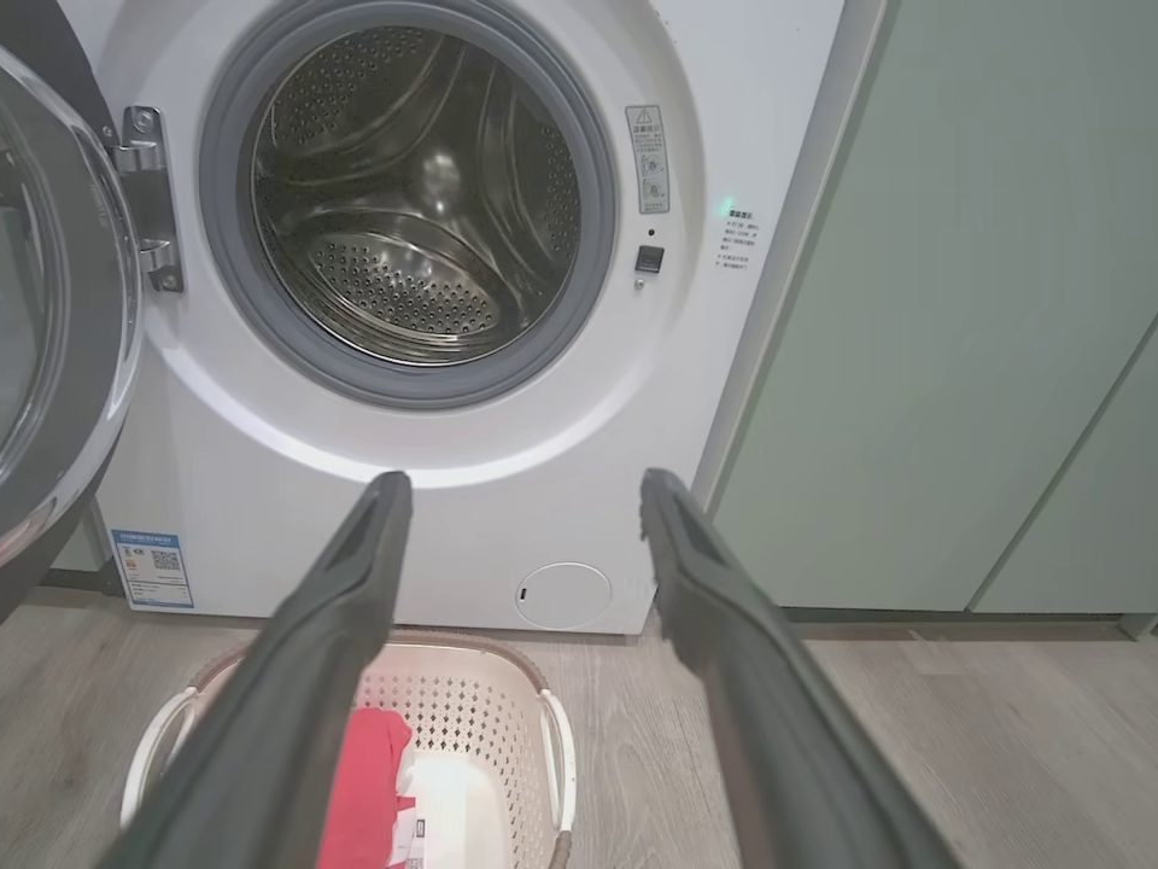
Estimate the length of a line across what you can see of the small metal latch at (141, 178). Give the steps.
Actual size ≈ 13.9 cm
Endpoints: (132, 106), (157, 289)
Size in the image = sqrt((157 - 132)^2 + (289 - 106)^2) = 185 px
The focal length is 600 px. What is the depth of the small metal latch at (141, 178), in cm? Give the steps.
Depth = focal length * actual size / size in the image = 600 * 13.9 / 185 = 45.1 cm
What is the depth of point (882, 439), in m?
0.63
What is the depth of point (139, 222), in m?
0.45
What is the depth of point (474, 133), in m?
0.46
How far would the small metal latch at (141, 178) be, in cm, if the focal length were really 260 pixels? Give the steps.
Depth = focal length * actual size / size in the image = 260 * 13.9 / 185 = 19.5 cm
